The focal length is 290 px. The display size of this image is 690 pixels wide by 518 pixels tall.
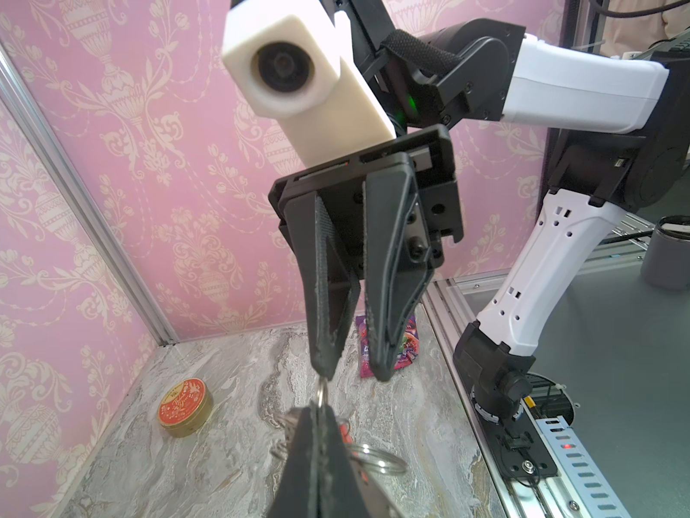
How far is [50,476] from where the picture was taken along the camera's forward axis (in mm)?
484

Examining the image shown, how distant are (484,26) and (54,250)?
77.9cm

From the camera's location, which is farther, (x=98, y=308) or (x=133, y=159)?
(x=98, y=308)

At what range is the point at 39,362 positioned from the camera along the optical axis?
0.490 meters

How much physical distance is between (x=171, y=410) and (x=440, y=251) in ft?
2.013

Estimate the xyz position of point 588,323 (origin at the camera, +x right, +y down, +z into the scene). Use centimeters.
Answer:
(45.3, 11.3, 59.5)

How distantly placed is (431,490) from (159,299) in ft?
2.438

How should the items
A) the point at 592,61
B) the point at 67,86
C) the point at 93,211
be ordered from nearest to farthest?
the point at 592,61 → the point at 67,86 → the point at 93,211

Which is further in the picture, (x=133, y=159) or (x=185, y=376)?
(x=185, y=376)

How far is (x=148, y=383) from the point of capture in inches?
26.10

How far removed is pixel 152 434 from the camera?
1.815 feet

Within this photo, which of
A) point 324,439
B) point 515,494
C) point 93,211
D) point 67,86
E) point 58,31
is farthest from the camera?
point 93,211

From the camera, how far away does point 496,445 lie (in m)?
0.448

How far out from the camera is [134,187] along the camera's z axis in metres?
0.608

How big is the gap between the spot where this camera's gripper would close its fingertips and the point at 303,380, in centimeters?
54.4

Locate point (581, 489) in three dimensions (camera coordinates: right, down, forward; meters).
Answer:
(0.296, 0.271, 0.402)

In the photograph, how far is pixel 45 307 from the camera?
0.512 m

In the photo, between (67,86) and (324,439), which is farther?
(67,86)

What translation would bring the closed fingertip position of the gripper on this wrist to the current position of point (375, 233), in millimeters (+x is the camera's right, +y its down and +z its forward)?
(22, -59, 29)

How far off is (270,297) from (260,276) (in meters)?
0.066

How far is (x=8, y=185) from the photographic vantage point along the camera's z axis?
1.549 feet

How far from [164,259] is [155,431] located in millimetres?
363

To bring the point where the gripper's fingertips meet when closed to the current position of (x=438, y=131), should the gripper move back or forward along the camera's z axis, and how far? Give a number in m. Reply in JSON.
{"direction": "forward", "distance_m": 0.047}

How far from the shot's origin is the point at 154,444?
0.537m

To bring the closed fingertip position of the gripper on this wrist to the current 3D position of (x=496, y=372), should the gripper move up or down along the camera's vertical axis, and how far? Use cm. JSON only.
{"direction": "down", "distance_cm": 9.1}

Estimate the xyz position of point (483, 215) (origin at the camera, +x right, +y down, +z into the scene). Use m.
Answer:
(0.307, -0.093, 0.686)

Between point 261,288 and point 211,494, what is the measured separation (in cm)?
41.4
